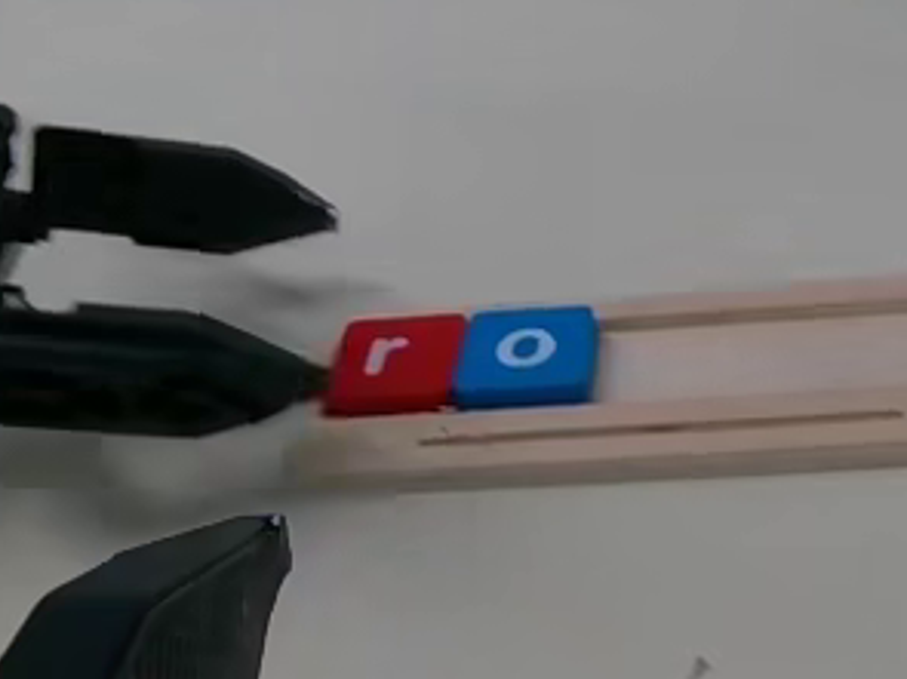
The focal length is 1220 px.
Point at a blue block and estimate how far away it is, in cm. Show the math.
Location: (527, 354)
Edge pixels: (459, 357), (598, 357)
Apparent size = 598 - 459 = 139 px
Actual size ≈ 3.2 cm
Depth = focal length * actual size / apparent size = 1220 * 3.2 / 139 = 28.1 cm
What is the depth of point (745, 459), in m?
0.248
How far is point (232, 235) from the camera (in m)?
0.300
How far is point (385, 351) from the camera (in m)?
0.283
